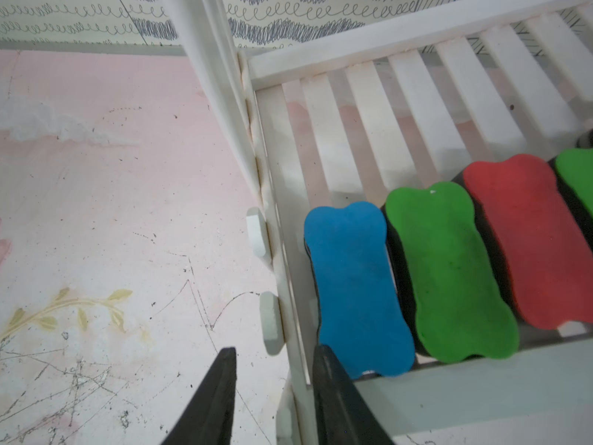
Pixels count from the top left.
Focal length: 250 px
From the image, the width of the blue eraser is estimated at 0.033 metres.
